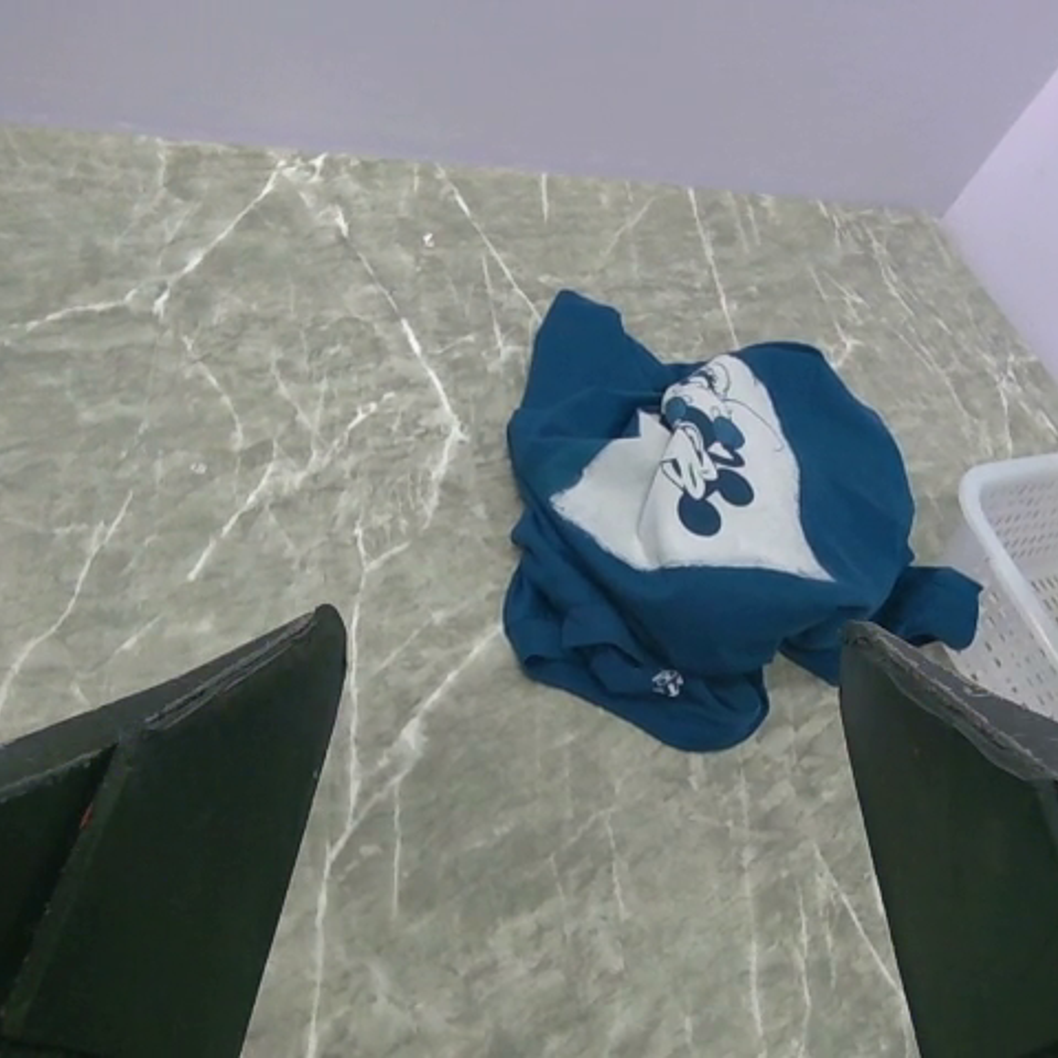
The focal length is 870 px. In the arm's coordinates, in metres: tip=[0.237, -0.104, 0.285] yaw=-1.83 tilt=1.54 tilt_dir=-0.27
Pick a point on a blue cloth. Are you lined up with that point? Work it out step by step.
Blue cloth: at (721, 508)
Going straight down, the gripper lands at: (358, 955)
Offset right in the image: about 0.139 m
Offset up in the image: about 0.220 m
Image right, in the arm's axes = (cos(yaw), sin(yaw)) = (cos(-1.83), sin(-1.83)) = (-0.256, -0.967)
Image up, in the arm's axes = (-sin(yaw), cos(yaw)) = (0.967, -0.256)
Move = offset right * image right + offset up * image up = 0.139 * (-0.256, -0.967) + 0.220 * (0.967, -0.256) = (0.177, -0.191) m
New position = tip + move = (0.237, -0.104) + (0.177, -0.191) = (0.414, -0.295) m
Distance to move = sqrt(0.177^2 + (-0.191)^2) = 0.260 m
Lined up (within 0.02 m)? 0.260 >= 0.02, so no
